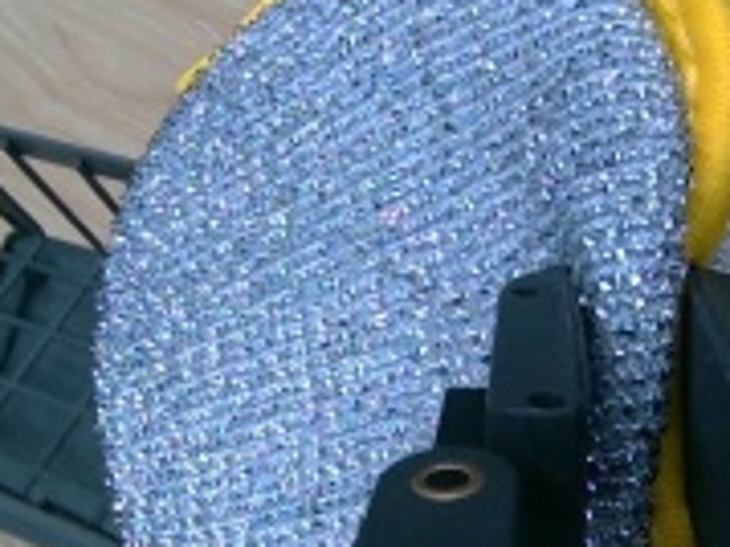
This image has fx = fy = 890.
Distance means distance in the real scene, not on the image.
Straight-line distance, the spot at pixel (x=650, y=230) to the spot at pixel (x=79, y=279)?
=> 26.4 centimeters
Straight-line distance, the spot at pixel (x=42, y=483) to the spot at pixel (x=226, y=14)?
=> 24.2 centimeters
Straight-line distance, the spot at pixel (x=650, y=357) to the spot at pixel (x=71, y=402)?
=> 25.3 centimeters
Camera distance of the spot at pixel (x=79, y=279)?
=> 32.2 centimeters
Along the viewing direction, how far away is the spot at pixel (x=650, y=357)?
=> 8.7 centimeters
